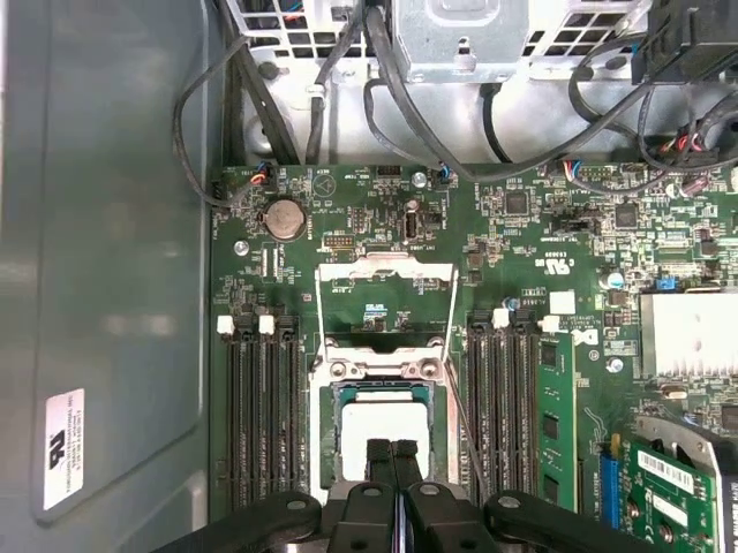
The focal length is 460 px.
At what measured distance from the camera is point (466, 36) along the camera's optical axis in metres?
0.164

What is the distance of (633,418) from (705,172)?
0.136 metres

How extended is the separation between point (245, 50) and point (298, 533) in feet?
0.775

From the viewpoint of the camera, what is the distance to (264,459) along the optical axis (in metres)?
0.234

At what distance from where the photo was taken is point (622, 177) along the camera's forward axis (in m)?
0.243

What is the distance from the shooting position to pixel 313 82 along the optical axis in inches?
10.33

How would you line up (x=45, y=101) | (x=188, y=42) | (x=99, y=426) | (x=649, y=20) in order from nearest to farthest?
(x=45, y=101), (x=99, y=426), (x=649, y=20), (x=188, y=42)

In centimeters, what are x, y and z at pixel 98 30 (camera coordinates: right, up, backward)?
(-8.5, 8.0, -14.4)

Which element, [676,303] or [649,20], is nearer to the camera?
[649,20]

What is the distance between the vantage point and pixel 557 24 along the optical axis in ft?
0.739

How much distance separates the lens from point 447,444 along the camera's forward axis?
234 mm

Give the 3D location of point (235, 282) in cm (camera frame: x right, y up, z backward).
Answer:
(-6.9, -0.1, -24.1)

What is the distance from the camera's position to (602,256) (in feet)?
0.789

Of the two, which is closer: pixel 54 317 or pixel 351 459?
pixel 54 317

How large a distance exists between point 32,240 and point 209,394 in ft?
0.469

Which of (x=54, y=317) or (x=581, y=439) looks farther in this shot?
(x=581, y=439)

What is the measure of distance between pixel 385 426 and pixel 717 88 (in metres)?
0.246

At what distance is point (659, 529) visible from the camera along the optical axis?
19.3 centimetres

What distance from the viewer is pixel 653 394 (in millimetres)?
236

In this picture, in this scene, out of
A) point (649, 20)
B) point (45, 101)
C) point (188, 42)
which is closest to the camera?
point (45, 101)

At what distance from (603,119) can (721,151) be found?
80 millimetres

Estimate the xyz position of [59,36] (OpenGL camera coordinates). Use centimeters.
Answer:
(-8.4, 6.7, -12.3)

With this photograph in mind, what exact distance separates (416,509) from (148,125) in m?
0.168
